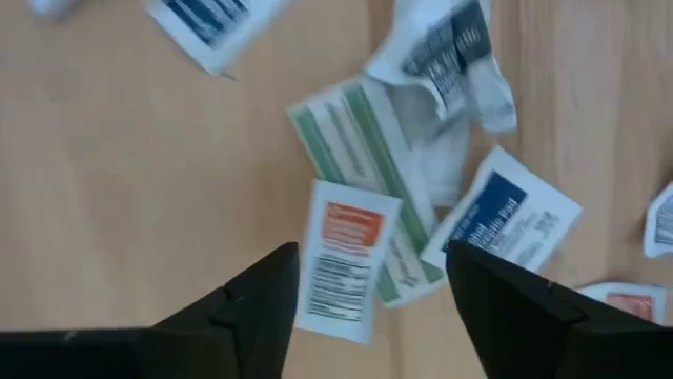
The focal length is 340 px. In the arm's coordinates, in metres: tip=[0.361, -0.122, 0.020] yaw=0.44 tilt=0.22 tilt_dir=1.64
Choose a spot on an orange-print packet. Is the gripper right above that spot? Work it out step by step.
Orange-print packet: at (351, 225)
Going straight down, the gripper lands at: (360, 232)
Error right in the picture ≈ -0.003 m
Error up in the picture ≈ 0.003 m
Picture right, in the arm's axes = (cos(yaw), sin(yaw)) = (cos(0.44), sin(0.44)) = (0.905, 0.426)
Picture up, in the arm's axes = (-sin(yaw), cos(yaw)) = (-0.426, 0.905)
Move = error right × picture right + error up × picture up = -0.003 × (0.905, 0.426) + 0.003 × (-0.426, 0.905) = (-0.004, 0.001) m
Target = tip + move = (0.361, -0.122) + (-0.004, 0.001) = (0.357, -0.121) m
Distance to move = √((-0.004)² + 0.001²) = 0.004 m
Lined up (within 0.02 m)? 0.004 < 0.02, so yes
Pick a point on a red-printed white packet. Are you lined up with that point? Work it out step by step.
Red-printed white packet: at (636, 299)
Going straight down, the gripper lands at: (360, 232)
Error right in the picture ≈ 0.118 m
Error up in the picture ≈ -0.031 m
Picture right, in the arm's axes = (cos(yaw), sin(yaw)) = (cos(0.44), sin(0.44)) = (0.905, 0.426)
Picture up, in the arm's axes = (-sin(yaw), cos(yaw)) = (-0.426, 0.905)
Move = error right × picture right + error up × picture up = 0.118 × (0.905, 0.426) + (-0.031) × (-0.426, 0.905) = (0.120, 0.022) m
Target = tip + move = (0.361, -0.122) + (0.120, 0.022) = (0.481, -0.100) m
Distance to move = √(0.120² + 0.022²) = 0.122 m
Lined up (within 0.02 m)? 0.122 ≥ 0.02, so no
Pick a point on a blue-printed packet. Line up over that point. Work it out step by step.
Blue-printed packet: at (512, 216)
Going straight down, the gripper lands at: (360, 232)
Error right in the picture ≈ 0.060 m
Error up in the picture ≈ 0.006 m
Picture right, in the arm's axes = (cos(yaw), sin(yaw)) = (cos(0.44), sin(0.44)) = (0.905, 0.426)
Picture up, in the arm's axes = (-sin(yaw), cos(yaw)) = (-0.426, 0.905)
Move = error right × picture right + error up × picture up = 0.060 × (0.905, 0.426) + 0.006 × (-0.426, 0.905) = (0.052, 0.031) m
Target = tip + move = (0.361, -0.122) + (0.052, 0.031) = (0.413, -0.091) m
Distance to move = √(0.052² + 0.031²) = 0.061 m
Already lined up (within 0.02 m)? 0.061 ≥ 0.02, so no
